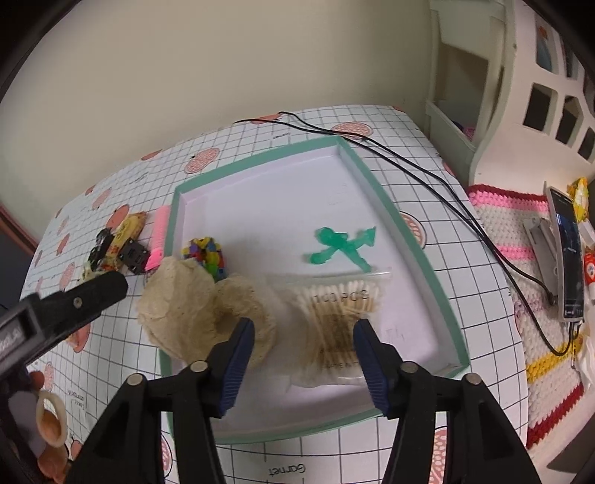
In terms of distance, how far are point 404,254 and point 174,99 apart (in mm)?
551

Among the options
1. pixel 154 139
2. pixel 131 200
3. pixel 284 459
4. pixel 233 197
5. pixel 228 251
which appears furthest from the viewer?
pixel 154 139

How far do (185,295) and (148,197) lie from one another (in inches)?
11.22

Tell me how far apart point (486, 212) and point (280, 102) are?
0.439 meters

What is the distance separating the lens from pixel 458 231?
20.4 cm

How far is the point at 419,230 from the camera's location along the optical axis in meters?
0.211

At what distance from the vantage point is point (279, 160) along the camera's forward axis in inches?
10.91

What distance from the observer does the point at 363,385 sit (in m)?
0.151

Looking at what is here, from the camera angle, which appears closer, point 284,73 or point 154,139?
point 284,73

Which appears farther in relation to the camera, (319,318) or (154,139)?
(154,139)

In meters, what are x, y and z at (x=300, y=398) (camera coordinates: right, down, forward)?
(0.000, 0.103, 0.153)

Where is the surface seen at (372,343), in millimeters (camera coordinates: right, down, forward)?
(30, 33, 89)

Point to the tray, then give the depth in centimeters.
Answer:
(406,232), 18.4 centimeters

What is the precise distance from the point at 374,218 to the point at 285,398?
0.186 meters

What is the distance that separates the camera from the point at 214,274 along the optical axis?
19.5 centimetres

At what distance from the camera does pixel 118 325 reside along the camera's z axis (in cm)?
20.9

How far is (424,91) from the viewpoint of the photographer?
34.9cm

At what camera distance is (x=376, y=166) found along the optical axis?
10.52 inches
